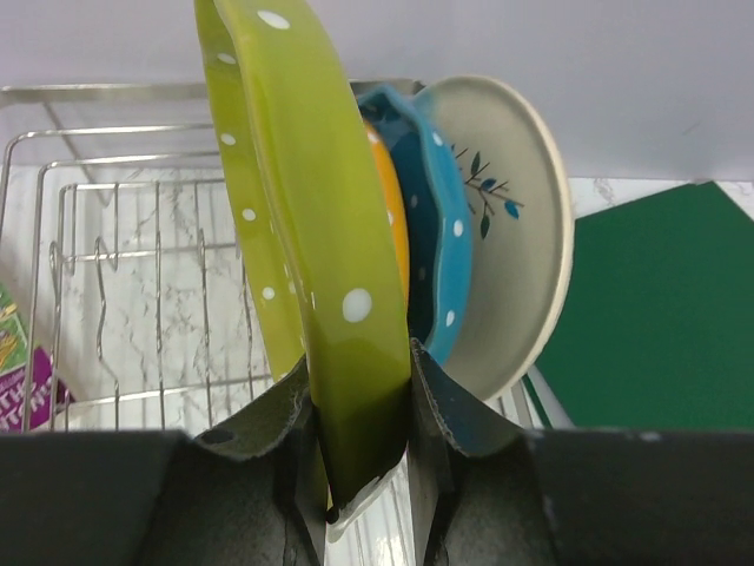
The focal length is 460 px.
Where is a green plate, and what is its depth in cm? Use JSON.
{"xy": [280, 99], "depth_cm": 9.5}
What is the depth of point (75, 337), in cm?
34.6
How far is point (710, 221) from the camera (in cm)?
47.2
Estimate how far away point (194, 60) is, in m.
0.30
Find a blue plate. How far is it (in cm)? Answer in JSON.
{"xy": [441, 244], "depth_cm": 20.9}
